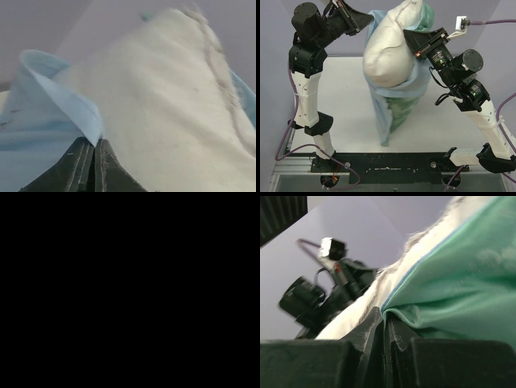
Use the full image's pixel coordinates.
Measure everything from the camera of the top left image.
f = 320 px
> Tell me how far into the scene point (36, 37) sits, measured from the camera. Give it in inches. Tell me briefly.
Relative to the camera, point (36, 37) sits at a depth of 34.4 in.
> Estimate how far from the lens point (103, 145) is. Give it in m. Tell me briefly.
Point (103, 145) appears at a camera distance of 0.127 m.
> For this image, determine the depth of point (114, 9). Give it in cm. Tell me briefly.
Along the camera's viewing axis, point (114, 9) is 89.5 cm out.
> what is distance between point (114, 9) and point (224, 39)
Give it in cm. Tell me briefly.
Straight-line distance, point (114, 9) to point (224, 39): 31.0 cm.
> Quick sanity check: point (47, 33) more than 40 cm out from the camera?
yes
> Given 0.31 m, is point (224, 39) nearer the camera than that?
no
